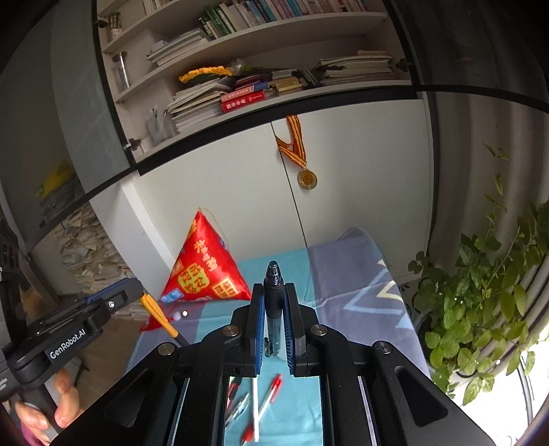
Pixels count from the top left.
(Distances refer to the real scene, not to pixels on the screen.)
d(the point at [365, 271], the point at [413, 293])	27.1 inches
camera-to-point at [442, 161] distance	22.4 inches
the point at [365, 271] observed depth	15.8 inches
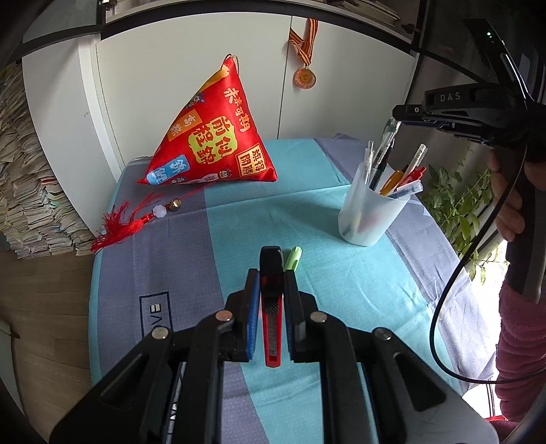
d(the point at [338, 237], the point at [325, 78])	20.7 inches
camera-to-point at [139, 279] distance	8.3 inches
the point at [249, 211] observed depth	11.6 inches
